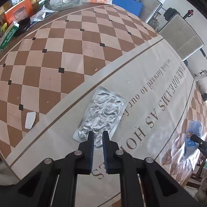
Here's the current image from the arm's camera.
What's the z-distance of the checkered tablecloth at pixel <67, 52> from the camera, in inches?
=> 8.8 in
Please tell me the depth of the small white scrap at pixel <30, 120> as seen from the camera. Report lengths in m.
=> 0.177 m
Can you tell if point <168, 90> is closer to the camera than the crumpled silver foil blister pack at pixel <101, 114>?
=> No
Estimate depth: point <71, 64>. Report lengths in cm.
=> 22.1 cm
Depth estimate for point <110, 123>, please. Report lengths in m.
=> 0.213 m
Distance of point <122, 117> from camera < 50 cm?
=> Yes
